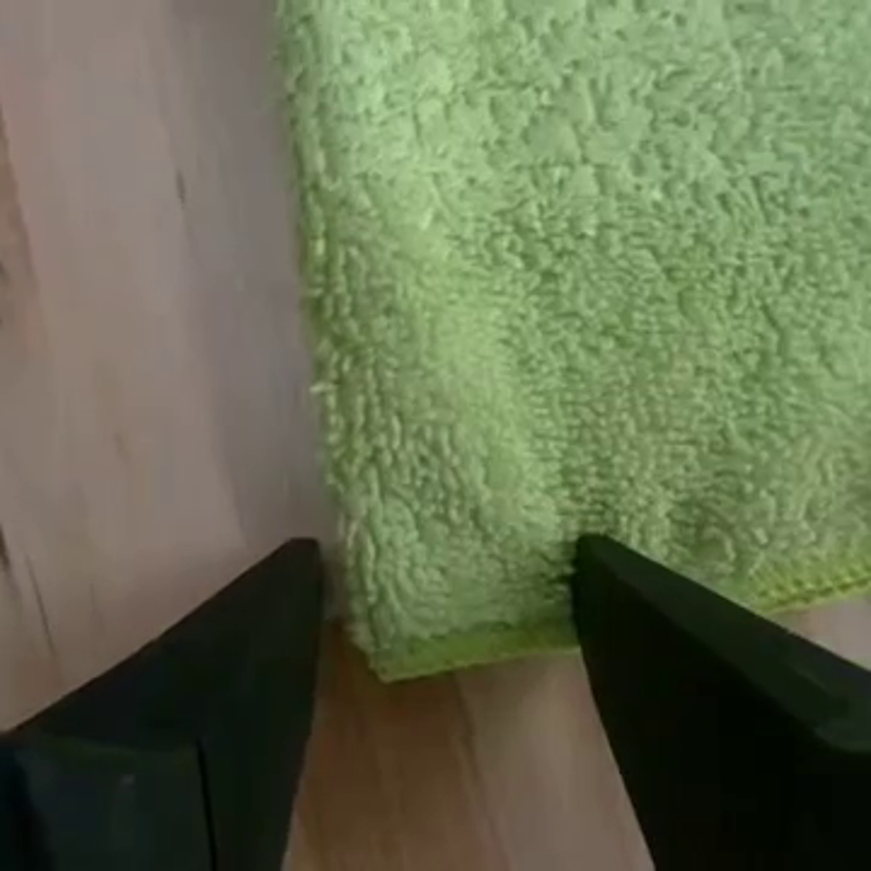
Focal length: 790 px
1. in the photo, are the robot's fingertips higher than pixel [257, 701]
Yes.
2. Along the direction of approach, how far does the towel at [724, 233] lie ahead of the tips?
0.025 m more.
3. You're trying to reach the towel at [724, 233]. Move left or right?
Right, that's it.
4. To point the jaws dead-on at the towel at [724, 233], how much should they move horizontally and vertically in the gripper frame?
The gripper should go 0.041 m right and 0.043 m up.
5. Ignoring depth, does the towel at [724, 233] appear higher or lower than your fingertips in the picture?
The towel at [724, 233] is higher in the picture.
